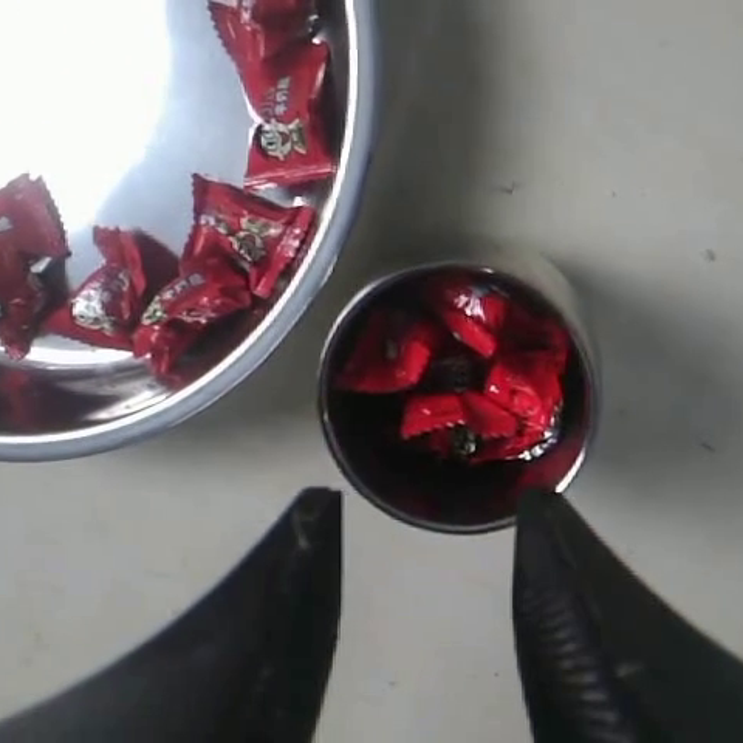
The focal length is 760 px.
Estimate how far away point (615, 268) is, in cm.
24.0
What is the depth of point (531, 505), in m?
0.109
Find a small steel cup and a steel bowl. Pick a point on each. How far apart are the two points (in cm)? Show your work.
Small steel cup: at (440, 496), depth: about 19.1 cm
Steel bowl: at (116, 101), depth: about 25.1 cm
Gap in the image plane: about 15.7 cm
Depth gap = 25.1 - 19.1 = 6.0 cm
Total distance = sqrt(gap in the image plane^2 + depth gap^2) = sqrt(15.7^2 + 6.0^2) = 16.8 cm
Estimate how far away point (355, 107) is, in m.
0.205
